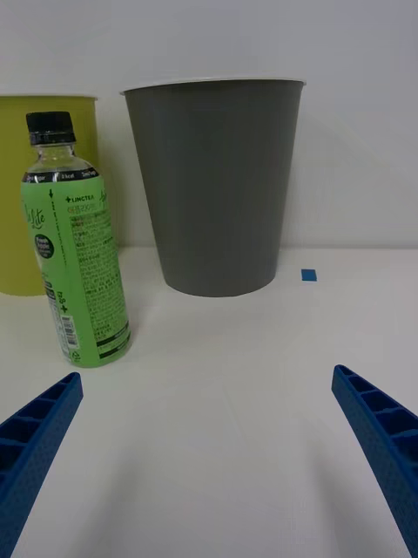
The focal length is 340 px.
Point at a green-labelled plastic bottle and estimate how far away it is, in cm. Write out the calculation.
Pixel: (77, 248)
Edge pixels: (47, 113), (96, 367)
Size in the image = sqrt((96 - 47)**2 + (367 - 113)**2) = 259 px
Physical size ~ 20.6 cm
Depth = focal length * physical size / size in the image = 340 * 20.6 / 259 = 27.0 cm
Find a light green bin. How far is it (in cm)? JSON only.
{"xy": [15, 235], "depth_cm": 40.6}
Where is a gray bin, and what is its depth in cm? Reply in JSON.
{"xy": [217, 187], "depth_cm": 35.4}
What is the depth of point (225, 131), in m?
0.326
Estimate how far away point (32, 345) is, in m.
0.342
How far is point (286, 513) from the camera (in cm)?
18.6
